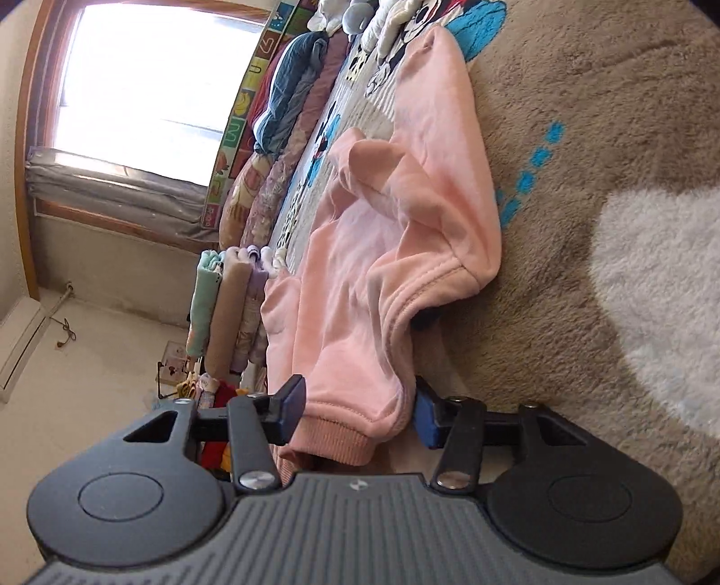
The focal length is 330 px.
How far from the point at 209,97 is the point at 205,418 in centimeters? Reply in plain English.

About 203.4 cm apart.

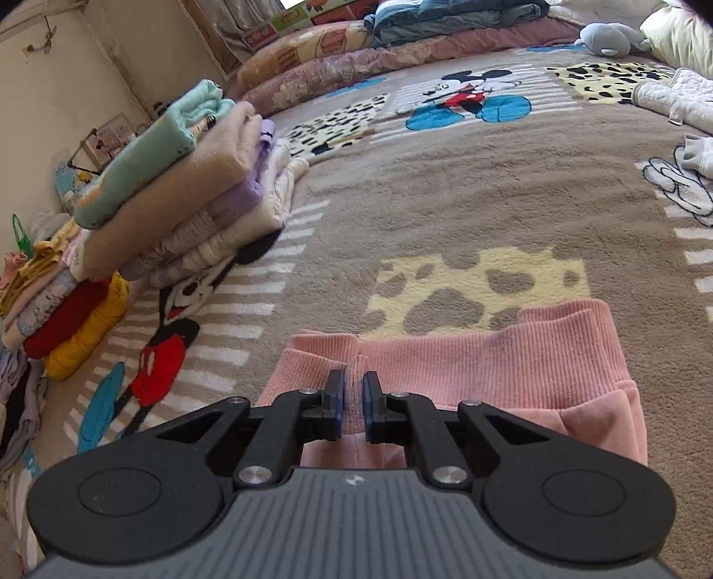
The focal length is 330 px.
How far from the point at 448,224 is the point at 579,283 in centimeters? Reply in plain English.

About 11.1 cm apart.

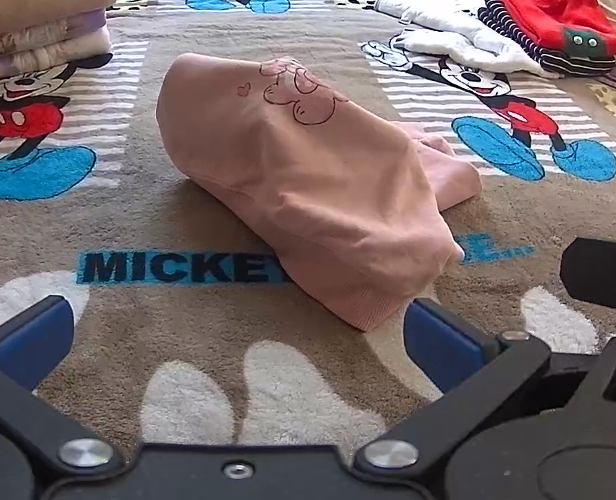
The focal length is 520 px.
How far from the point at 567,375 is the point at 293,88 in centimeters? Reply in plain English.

About 32.3 cm apart.

